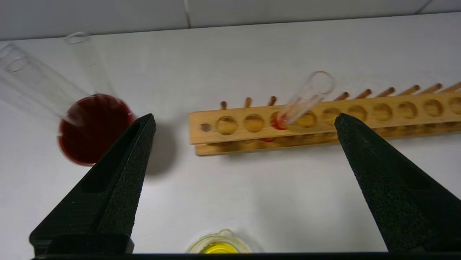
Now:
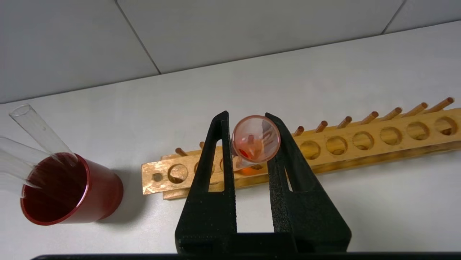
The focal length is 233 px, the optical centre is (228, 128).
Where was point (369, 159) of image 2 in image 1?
[398, 132]
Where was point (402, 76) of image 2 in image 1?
[432, 57]
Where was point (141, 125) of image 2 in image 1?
[171, 78]
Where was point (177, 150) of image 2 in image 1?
[222, 103]
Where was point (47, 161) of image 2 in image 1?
[88, 101]
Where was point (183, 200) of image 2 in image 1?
[214, 156]
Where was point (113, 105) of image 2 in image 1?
[141, 55]
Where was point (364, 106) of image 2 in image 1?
[394, 83]
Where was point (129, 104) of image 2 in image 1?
[157, 56]
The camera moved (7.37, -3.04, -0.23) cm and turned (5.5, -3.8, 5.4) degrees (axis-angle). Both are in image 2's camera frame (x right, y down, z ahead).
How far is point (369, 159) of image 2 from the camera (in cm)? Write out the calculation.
Same point in image 1: (398, 132)
Lens distortion: small
Without the rotation = (398, 132) rotated by (-5.5, 3.8, -5.4) degrees = (424, 138)
Parallax in x = 424 - 369 = 55 px
Pixels from centre = 424 - 228 = 196 px
Depth = (focal length × move right - pixels from centre × move ahead) / parallax = (233 × 7.37 - 196 × (-0.23)) / 55 = (1717.21 - (-45.08)) / 55 = 1762.29 / 55 = 32.0 cm
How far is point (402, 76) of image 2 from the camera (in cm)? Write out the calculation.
Same point in image 1: (432, 57)
Lens distortion: small
Without the rotation = (432, 57) rotated by (-5.5, 3.8, -5.4) degrees = (447, 57)
Parallax in x = 447 - 402 = 45 px
Pixels from centre = 447 - 228 = 219 px
Depth = (focal length × move right - pixels from centre × move ahead) / parallax = (233 × 7.37 - 219 × (-0.23)) / 45 = (1717.21 - (-50.37)) / 45 = 1767.58 / 45 = 39.3 cm
